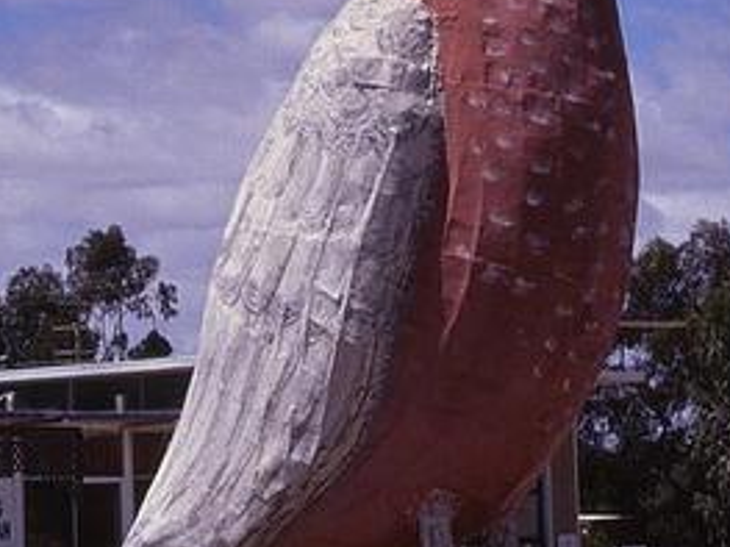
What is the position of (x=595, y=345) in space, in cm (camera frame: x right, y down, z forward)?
(127, 40, 1529)

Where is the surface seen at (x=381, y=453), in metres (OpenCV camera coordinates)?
(0.09, 0.97, 14.98)

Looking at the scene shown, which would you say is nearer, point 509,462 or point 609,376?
point 509,462

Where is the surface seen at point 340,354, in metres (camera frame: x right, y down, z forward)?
(-0.13, 0.43, 15.00)

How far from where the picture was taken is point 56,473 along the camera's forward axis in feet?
105

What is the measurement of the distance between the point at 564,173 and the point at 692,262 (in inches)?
2472

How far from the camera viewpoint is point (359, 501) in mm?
15124

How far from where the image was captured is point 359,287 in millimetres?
15002

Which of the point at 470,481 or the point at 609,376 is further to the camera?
the point at 609,376

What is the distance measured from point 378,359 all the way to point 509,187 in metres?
1.17

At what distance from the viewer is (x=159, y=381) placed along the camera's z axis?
40246mm

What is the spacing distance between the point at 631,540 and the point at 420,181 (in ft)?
179

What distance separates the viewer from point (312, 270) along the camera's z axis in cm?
1519

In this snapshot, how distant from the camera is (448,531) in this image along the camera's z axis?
15.1 meters

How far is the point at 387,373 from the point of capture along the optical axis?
14.9 metres

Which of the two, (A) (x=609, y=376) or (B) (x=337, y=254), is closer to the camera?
(B) (x=337, y=254)

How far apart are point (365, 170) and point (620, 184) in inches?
55.8

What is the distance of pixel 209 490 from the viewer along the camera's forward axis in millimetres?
15590

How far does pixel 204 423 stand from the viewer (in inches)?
617

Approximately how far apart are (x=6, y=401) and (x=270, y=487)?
27.5 m

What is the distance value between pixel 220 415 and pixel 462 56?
7.94ft
